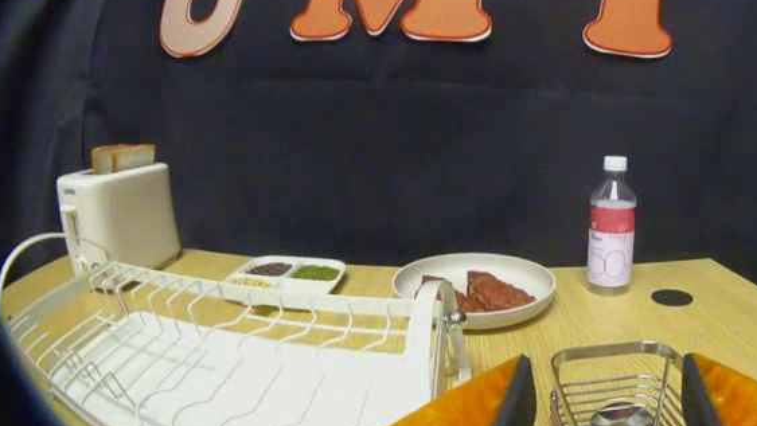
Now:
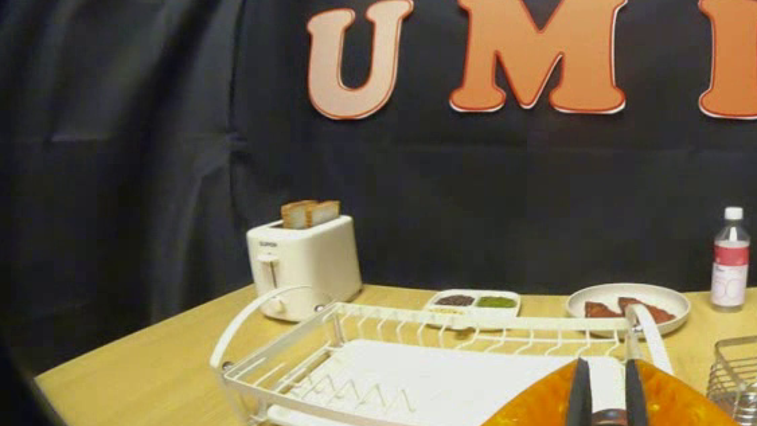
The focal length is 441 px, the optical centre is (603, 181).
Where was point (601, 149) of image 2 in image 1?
[460, 86]
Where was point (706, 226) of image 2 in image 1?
[584, 183]
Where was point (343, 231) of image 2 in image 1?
[154, 180]
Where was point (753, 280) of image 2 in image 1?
[642, 253]
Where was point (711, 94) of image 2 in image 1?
[599, 26]
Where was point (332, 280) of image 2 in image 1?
[136, 237]
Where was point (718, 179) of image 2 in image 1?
[602, 127]
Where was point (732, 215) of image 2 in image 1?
[612, 166]
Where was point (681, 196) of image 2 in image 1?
[555, 146]
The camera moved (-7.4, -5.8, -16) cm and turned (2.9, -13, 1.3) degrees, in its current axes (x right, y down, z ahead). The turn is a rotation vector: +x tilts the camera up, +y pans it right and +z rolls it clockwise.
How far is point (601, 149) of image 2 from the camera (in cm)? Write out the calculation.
In image 1: (460, 86)
Lens distortion: too large to triangulate
Depth by eye ≈ 82.7 cm
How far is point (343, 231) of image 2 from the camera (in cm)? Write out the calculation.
In image 1: (154, 180)
Lens distortion: too large to triangulate
Depth by eye ≈ 62.3 cm
